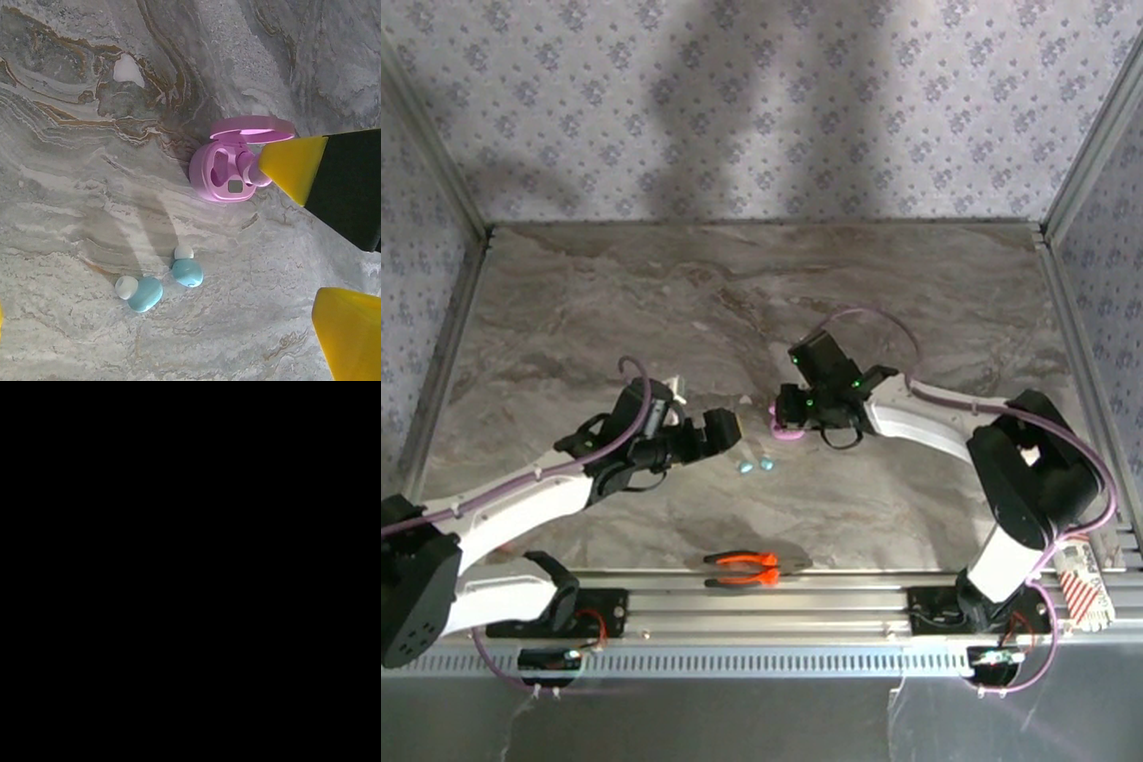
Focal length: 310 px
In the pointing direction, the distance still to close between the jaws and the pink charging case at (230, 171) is 12.5 cm.
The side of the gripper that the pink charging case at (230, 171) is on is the right.
